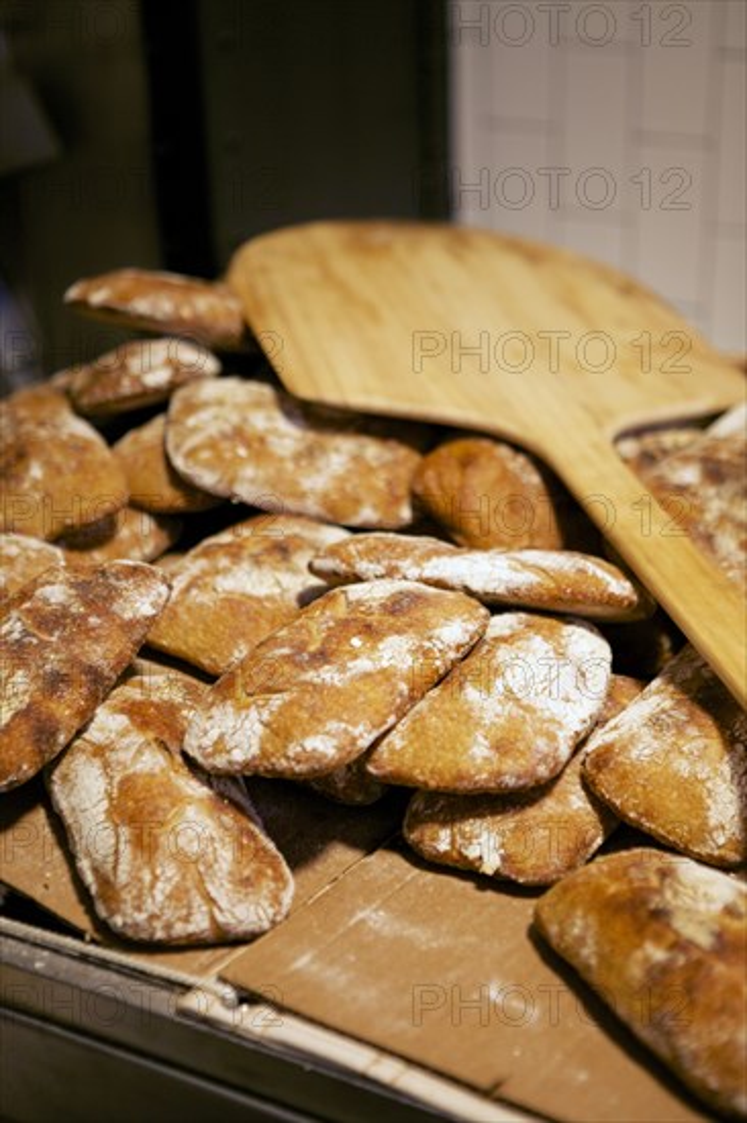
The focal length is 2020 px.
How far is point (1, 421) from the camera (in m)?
1.491
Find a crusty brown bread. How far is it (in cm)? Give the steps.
Position in the image: (492, 574)
Edge pixels: (321, 554), (648, 595)
Size in the image = √((648 - 321)² + (595 - 554)²) = 330 px
Real size ≈ 20.0 cm
Distance from the camera = focal length × real size / size in the image = 2020 × 20.0 / 330 = 122.4 cm
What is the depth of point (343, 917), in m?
1.142
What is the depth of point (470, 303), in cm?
161.0
